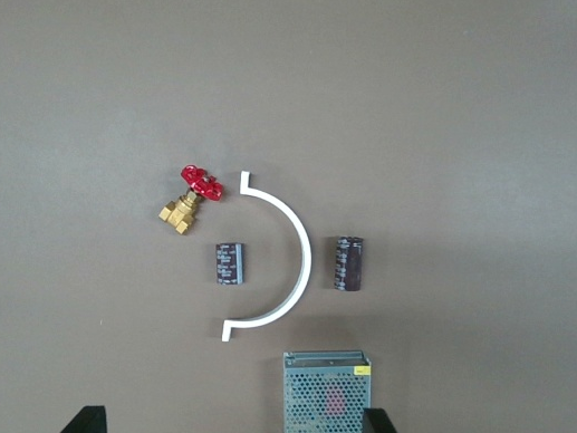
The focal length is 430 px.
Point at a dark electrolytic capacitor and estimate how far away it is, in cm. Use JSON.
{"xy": [348, 266], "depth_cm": 49.4}
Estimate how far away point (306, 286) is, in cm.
52.5
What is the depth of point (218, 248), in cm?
49.6
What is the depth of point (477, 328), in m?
0.53
